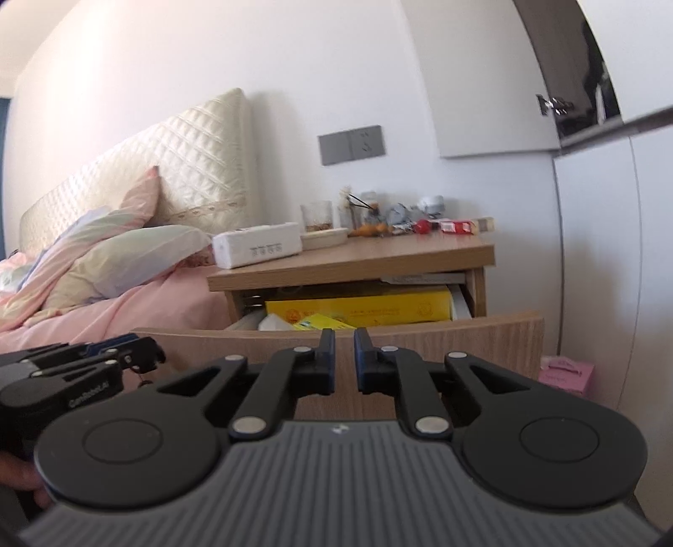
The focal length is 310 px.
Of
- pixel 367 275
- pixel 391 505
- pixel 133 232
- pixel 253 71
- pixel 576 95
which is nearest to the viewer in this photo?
pixel 391 505

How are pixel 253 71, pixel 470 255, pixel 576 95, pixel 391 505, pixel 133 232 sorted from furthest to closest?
1. pixel 253 71
2. pixel 576 95
3. pixel 133 232
4. pixel 470 255
5. pixel 391 505

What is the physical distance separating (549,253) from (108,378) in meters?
0.940

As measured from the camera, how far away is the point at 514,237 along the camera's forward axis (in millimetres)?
756

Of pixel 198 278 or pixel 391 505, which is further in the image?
pixel 198 278

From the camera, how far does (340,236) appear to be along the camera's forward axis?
63.4 cm

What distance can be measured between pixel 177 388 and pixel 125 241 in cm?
58.8

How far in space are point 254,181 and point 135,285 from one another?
0.463 meters

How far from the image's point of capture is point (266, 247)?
0.513m

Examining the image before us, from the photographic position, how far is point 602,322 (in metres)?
0.512

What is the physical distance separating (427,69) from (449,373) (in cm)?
85.2

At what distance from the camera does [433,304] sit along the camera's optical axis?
1.406ft

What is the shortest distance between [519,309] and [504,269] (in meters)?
0.129

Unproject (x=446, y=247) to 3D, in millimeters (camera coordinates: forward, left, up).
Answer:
(381, -132, 16)

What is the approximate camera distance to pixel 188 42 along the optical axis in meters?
0.851

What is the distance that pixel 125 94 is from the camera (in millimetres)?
941

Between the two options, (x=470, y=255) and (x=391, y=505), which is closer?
(x=391, y=505)

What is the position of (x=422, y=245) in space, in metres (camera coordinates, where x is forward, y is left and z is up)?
(0.428, -0.113, 0.020)

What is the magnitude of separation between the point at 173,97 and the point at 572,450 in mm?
1250

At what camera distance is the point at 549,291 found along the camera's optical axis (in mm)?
752

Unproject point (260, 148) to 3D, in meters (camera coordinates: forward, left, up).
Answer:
(0.871, 0.244, 0.333)

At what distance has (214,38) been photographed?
833mm

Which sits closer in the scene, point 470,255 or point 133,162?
point 470,255
